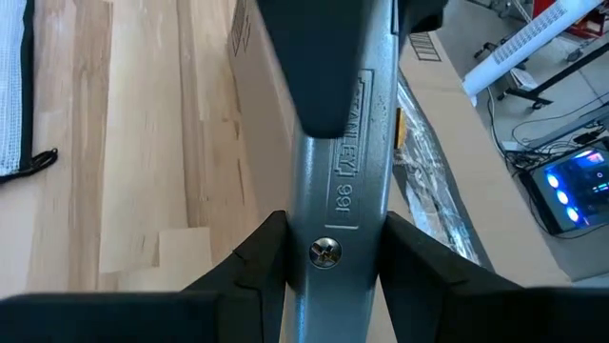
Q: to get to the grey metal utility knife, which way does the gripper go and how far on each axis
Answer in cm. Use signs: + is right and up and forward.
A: +0.2, +2.2, -1.4
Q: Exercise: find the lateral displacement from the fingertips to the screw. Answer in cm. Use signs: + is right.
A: -0.4
